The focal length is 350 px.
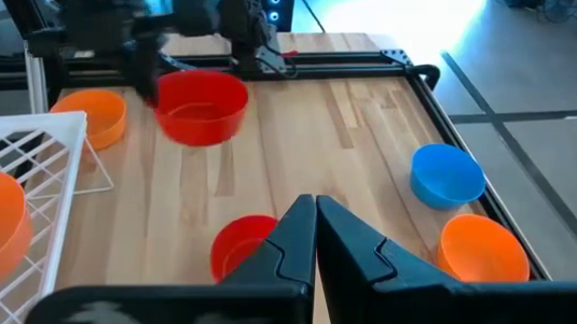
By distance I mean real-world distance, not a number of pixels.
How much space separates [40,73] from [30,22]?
0.286ft

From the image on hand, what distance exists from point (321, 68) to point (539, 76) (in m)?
2.46

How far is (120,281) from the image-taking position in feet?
1.51

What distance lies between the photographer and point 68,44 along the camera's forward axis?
1.107ft

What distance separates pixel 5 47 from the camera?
2.13 metres

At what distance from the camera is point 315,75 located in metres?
0.77

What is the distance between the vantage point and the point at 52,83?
66.1 cm

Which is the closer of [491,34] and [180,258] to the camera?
[180,258]

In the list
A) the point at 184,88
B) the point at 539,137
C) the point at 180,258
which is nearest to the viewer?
the point at 184,88

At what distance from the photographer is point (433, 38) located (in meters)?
2.70

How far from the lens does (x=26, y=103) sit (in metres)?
0.66

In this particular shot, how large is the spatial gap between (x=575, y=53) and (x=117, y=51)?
350.1 cm

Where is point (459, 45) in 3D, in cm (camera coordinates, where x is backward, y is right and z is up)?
(-265.8, 131.8, 89.4)

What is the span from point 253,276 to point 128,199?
533mm

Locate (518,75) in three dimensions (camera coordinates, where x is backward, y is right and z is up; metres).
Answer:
(-2.460, 1.636, 0.614)

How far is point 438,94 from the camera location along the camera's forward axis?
2.25 m

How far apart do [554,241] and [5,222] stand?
1988 mm

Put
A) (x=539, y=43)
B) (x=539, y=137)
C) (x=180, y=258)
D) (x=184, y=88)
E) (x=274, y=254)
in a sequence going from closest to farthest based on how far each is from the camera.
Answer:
(x=274, y=254), (x=184, y=88), (x=180, y=258), (x=539, y=137), (x=539, y=43)

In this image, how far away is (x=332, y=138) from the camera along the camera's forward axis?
0.66m

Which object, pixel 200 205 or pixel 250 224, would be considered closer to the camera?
pixel 250 224

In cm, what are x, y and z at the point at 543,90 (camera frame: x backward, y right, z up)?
(-236.7, 174.6, 48.8)

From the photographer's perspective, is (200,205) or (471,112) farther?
(471,112)

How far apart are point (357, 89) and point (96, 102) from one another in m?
0.51
